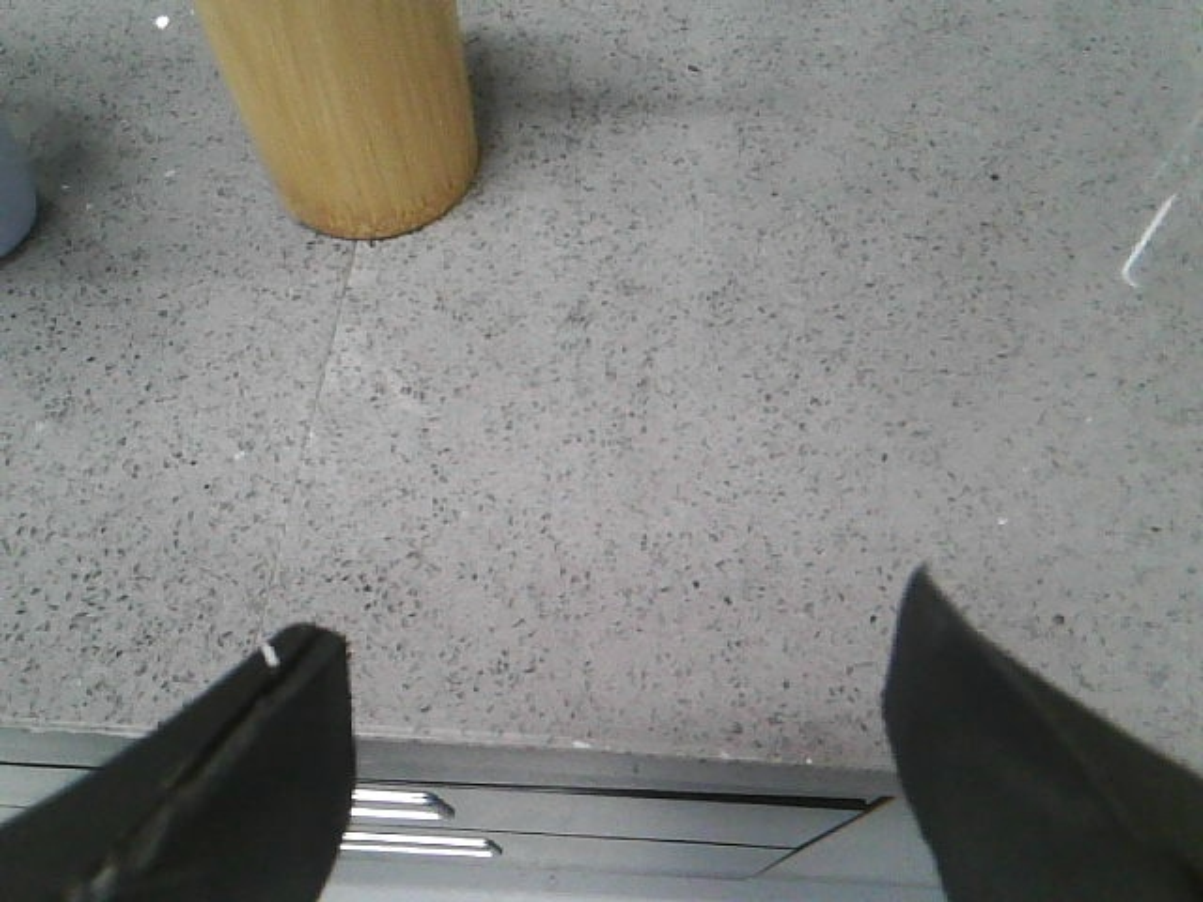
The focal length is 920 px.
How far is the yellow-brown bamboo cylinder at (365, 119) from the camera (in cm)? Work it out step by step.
Physical size ~ 7.6 cm
Edges: (243, 119), (470, 119)
Size in the image = 470 - 243 = 227 px
Distance from the camera = focal length * physical size / size in the image = 920 * 7.6 / 227 = 30.8 cm
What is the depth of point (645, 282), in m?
0.330
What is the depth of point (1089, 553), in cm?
27.6
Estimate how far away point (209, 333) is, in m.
0.324
